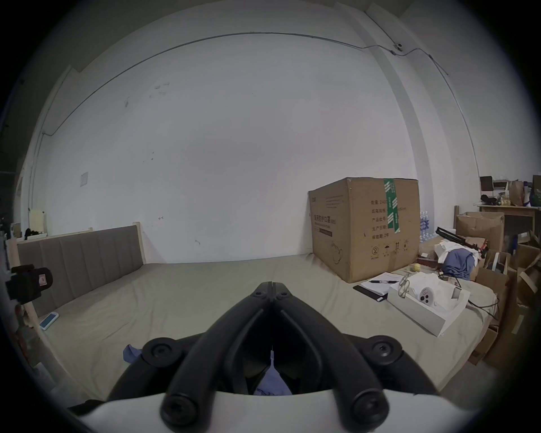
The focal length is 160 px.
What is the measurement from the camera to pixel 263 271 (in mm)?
931

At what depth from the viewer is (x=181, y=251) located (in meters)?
1.191

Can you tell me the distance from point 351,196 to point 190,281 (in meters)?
0.957

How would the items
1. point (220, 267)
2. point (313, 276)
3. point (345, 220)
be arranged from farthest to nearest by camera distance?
point (220, 267) > point (313, 276) > point (345, 220)

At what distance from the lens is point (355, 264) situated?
2.162 feet

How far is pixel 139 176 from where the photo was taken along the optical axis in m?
1.135

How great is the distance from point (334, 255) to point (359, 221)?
268 mm

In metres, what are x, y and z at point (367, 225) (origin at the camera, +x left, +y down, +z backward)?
(-0.450, 0.041, -0.650)

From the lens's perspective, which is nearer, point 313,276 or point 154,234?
point 313,276

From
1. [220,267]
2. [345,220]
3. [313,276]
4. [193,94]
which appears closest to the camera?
[345,220]

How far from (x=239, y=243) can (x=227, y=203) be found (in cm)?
32.3

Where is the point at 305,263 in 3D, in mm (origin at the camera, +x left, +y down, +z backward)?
(-233, 306, -1009)

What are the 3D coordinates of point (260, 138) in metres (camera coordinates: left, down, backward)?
(0.076, -0.637, -1.206)

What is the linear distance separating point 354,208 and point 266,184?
735mm

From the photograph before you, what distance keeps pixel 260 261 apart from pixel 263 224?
0.283 m

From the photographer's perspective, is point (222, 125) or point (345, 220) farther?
point (222, 125)

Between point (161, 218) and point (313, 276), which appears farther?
point (161, 218)

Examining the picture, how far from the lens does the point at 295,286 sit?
2.321 feet

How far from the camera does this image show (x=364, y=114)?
127.0 centimetres

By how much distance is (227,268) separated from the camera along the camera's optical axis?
101.4cm

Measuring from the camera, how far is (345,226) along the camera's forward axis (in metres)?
0.694

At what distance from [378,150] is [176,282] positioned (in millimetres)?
2025

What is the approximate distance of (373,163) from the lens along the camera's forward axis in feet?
4.233
